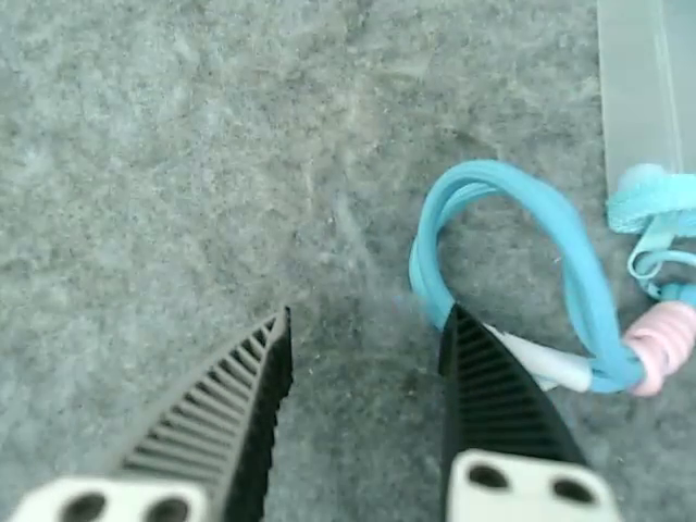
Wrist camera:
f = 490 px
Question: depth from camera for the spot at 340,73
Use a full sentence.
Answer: From the viewpoint of this photo, the spot at 340,73 is 6 in away.

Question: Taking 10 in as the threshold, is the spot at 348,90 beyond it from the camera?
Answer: no

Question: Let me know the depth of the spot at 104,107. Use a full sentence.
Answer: The range from the camera to the spot at 104,107 is 6 in.

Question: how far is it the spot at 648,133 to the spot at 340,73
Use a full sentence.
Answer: The estimated distance from the spot at 340,73 to the spot at 648,133 is 4 in.

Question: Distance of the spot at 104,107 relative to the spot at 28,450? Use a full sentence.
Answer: The vector from the spot at 28,450 to the spot at 104,107 has a length of 4 in.

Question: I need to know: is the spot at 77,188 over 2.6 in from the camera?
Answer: yes

